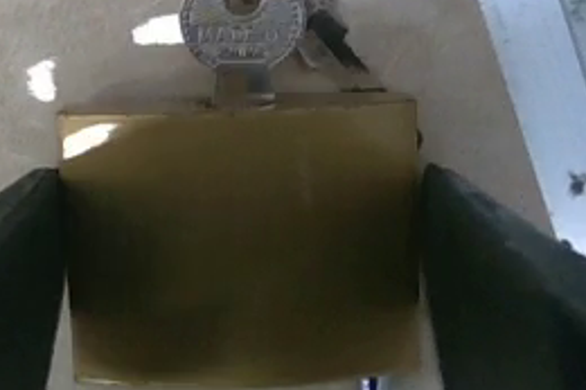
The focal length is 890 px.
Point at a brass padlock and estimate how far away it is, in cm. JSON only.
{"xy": [242, 222], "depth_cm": 13.7}
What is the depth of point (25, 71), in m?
0.152
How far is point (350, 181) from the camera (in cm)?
13.7
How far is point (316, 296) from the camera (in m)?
0.139
